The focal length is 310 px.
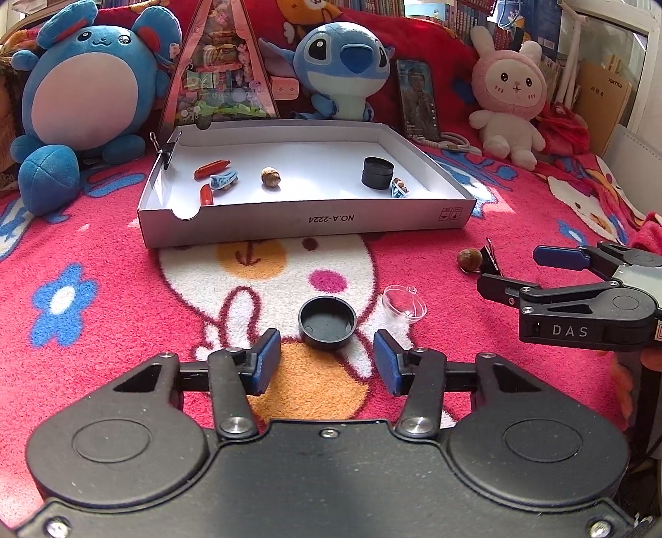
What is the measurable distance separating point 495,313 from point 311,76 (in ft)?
1.232

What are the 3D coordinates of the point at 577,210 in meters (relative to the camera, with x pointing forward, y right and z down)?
(0.403, 0.434, -0.088)

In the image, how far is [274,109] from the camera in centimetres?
38.0

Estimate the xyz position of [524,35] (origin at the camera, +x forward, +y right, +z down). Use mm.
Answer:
(482, 479, -550)

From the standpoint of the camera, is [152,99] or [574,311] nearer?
[574,311]

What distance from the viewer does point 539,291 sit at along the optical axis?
158mm

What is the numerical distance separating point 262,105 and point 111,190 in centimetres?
22.7

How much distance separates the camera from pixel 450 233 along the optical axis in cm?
28.6

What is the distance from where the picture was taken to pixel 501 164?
1.560 ft

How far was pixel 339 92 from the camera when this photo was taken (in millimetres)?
396

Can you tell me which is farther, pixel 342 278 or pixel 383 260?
pixel 383 260

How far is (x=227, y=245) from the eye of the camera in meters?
0.227

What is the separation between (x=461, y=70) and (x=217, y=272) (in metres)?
0.621

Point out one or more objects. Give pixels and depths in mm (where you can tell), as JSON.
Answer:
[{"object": "black cap", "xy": [327, 318], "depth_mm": 184}, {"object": "blue toy", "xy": [224, 181], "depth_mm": 277}, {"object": "white box lid", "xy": [306, 219], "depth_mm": 234}, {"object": "clear plastic dome", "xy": [404, 302]}, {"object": "blanket", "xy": [103, 232], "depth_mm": 215}]

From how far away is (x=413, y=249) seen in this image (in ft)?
0.847

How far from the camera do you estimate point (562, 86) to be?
52.3cm

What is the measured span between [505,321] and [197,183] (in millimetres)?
308

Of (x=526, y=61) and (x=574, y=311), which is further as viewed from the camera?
(x=526, y=61)
